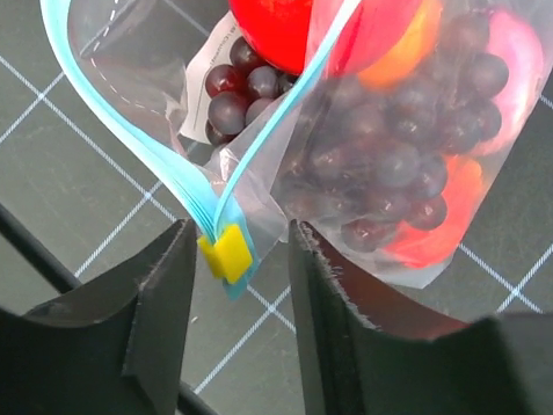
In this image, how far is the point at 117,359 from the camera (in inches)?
2.40

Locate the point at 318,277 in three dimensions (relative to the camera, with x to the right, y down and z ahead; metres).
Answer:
(0.009, 0.015, 0.100)

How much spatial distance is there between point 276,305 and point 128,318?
226 mm

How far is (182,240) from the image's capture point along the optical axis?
121 mm

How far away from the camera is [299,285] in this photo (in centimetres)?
11.9

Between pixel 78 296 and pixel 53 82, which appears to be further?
pixel 53 82

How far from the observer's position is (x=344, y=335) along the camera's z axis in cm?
7.0

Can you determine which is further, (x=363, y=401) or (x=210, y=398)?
(x=210, y=398)

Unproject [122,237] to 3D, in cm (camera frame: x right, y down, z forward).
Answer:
(-10.1, 1.9, 29.4)

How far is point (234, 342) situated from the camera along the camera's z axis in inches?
11.38

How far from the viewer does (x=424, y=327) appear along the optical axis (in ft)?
0.240

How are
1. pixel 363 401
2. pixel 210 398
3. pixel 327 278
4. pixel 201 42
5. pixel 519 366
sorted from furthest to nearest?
1. pixel 201 42
2. pixel 210 398
3. pixel 327 278
4. pixel 363 401
5. pixel 519 366

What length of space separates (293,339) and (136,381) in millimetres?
227

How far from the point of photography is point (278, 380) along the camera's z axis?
0.943ft

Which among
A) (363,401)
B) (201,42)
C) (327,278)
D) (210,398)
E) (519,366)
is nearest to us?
(519,366)

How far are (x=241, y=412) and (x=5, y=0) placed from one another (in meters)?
0.326

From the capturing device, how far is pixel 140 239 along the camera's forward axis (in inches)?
11.56

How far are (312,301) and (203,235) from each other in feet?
0.137

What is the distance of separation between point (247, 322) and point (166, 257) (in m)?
0.195

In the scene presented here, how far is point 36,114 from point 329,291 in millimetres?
284

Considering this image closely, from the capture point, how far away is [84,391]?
2.25 inches

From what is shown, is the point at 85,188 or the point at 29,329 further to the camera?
the point at 85,188

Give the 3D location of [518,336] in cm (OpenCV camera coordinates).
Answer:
(1.8, 1.0, 3.5)
